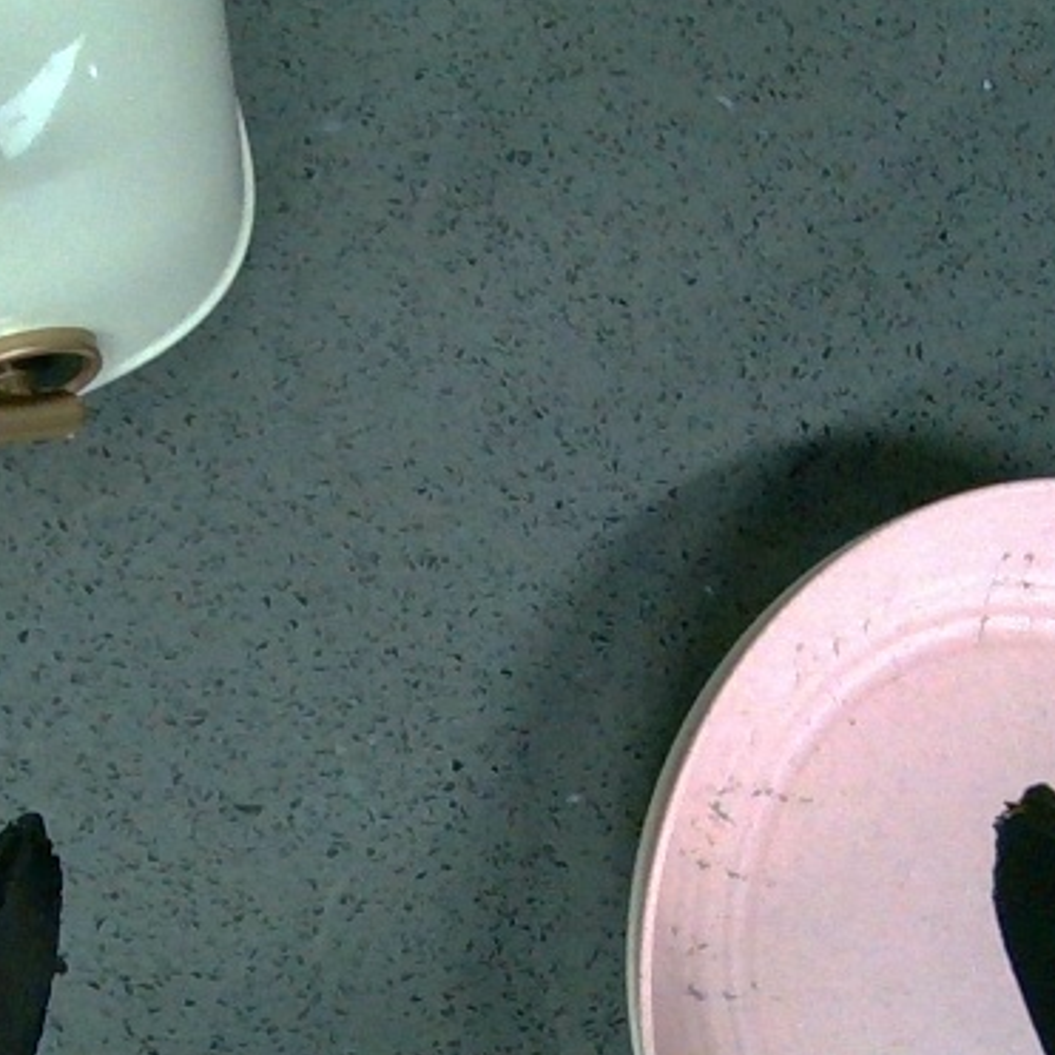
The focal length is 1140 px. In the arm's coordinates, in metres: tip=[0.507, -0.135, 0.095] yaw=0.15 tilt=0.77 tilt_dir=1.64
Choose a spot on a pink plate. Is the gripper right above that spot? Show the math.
Pink plate: pixel (843, 959)
Spot straight below the gripper: (381, 864)
Error right in the image ≈ 0.112 m
Error up in the image ≈ -0.021 m
Image right, in the arm's axes = (cos(yaw), sin(yaw)) = (cos(0.15), sin(0.15)) = (0.989, 0.149)
Image up, in the arm's axes = (-sin(yaw), cos(yaw)) = (-0.149, 0.989)
Move = error right · image right + error up · image up = 0.112 · (0.989, 0.149) + (-0.021) · (-0.149, 0.989) = (0.114, -0.004) m
Goal = tip + move = (0.507, -0.135) + (0.114, -0.004) = (0.621, -0.139) m
Distance to move = √(0.114² + (-0.004)²) = 0.114 m
Lined up (within 0.02 m)? 0.114 ≥ 0.02, so no
